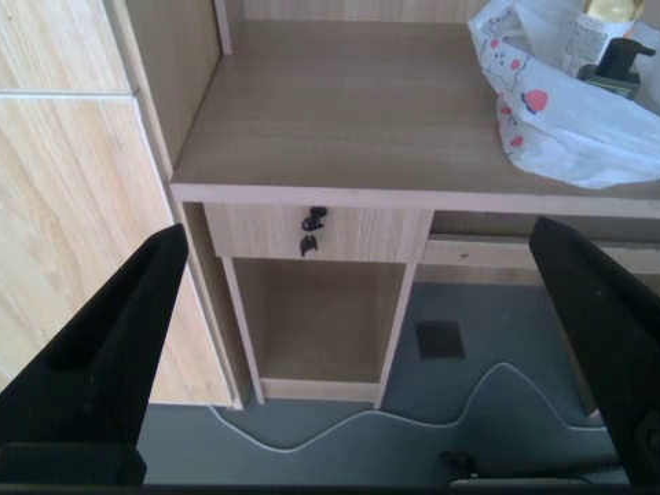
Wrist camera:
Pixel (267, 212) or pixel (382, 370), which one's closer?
Pixel (267, 212).

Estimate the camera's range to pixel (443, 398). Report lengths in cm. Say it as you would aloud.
One hundred nine centimetres.

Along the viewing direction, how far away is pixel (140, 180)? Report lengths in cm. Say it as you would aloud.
Fifty-three centimetres.

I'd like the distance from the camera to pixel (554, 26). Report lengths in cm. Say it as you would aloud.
Sixty-four centimetres.

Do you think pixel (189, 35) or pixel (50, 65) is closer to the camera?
Pixel (50, 65).

